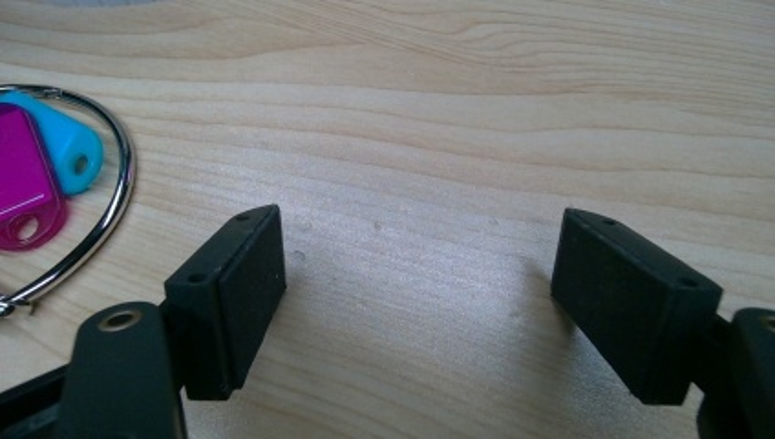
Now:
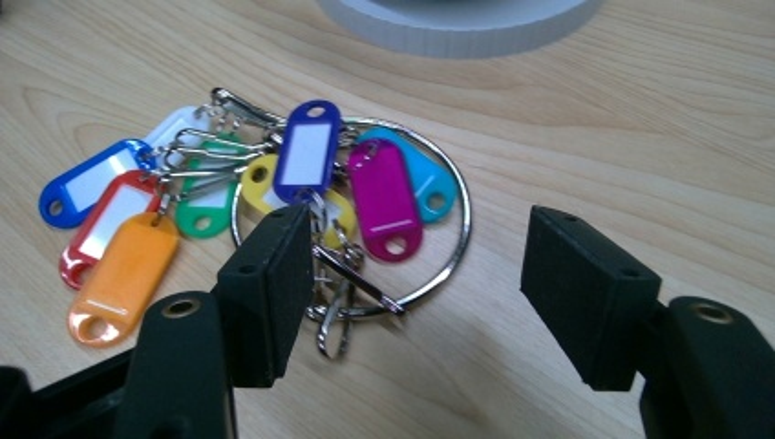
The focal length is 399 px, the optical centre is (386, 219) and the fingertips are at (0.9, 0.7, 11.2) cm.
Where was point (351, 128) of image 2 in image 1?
out of view
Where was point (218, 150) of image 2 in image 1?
out of view
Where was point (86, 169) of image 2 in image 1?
out of view
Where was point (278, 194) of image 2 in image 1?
out of view
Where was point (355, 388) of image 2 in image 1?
out of view
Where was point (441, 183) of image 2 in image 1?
[82, 143]
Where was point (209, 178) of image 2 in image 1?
out of view
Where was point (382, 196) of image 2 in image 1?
[6, 173]
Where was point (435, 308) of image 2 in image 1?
[75, 290]
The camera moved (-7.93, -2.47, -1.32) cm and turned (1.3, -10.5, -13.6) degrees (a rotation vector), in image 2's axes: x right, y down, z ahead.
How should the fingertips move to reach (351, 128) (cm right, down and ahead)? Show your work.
Match in image 1: out of view, so can't triangulate
Depth by eye ≈ 16.5 cm
Right of the camera = (x - centre x) · depth / focal length = (351 - 386) · 16.5 / 399 = -1.4 cm
Down from the camera = (y - centre y) · depth / focal length = (128 - 219) · 16.5 / 399 = -3.8 cm
From the fingertips = (right, down, depth) - fingertips = (-1.4, -3.8, 16.5) - (0.9, 0.7, 11.2) = (-2.3, -4.5, 5.3) cm
Would closing now pinch that exact spot? no
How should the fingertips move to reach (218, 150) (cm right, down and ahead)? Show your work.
Match in image 1: out of view, so can't triangulate
Depth by eye ≈ 15.7 cm
Right of the camera = (x - centre x) · depth / focal length = (218 - 386) · 15.7 / 399 = -6.6 cm
Down from the camera = (y - centre y) · depth / focal length = (150 - 219) · 15.7 / 399 = -2.7 cm
From the fingertips = (right, down, depth) - fingertips = (-6.6, -2.7, 15.7) - (0.9, 0.7, 11.2) = (-7.5, -3.4, 4.5) cm
Would closing now pinch that exact spot? no
